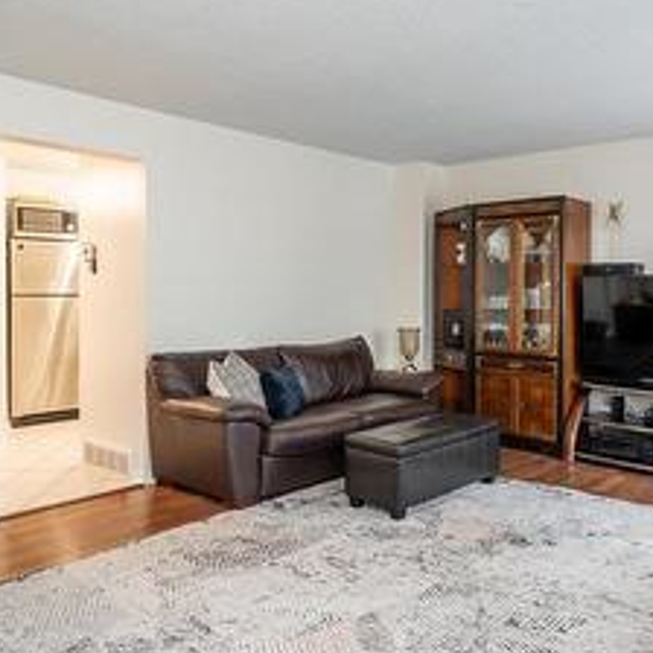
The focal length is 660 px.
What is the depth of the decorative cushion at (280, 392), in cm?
425.8
